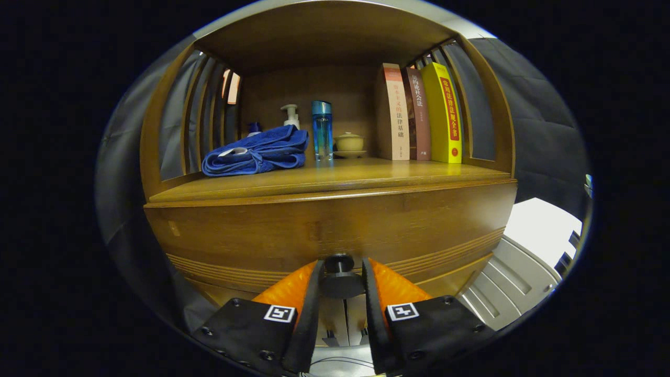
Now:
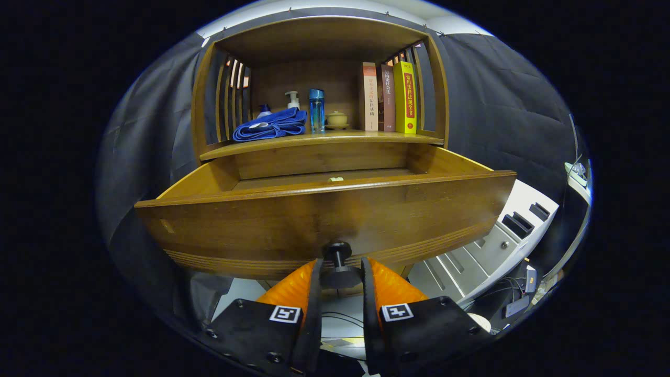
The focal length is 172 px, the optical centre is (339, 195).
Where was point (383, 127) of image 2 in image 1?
[416, 154]
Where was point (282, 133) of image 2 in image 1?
[267, 166]
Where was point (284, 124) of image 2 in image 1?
[270, 151]
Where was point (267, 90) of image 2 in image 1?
[260, 105]
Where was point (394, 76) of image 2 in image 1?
[425, 83]
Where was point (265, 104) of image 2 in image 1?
[255, 122]
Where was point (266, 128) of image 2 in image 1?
[243, 156]
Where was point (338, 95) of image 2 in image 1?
[350, 110]
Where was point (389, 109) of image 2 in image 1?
[422, 128]
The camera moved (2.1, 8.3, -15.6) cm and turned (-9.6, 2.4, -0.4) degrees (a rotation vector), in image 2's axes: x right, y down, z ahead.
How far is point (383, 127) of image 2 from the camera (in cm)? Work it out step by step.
In image 1: (416, 154)
Lens distortion: too large to triangulate
Depth ≈ 48.6 cm
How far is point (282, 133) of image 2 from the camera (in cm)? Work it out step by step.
In image 1: (267, 166)
Lens distortion: too large to triangulate
Depth ≈ 38.4 cm
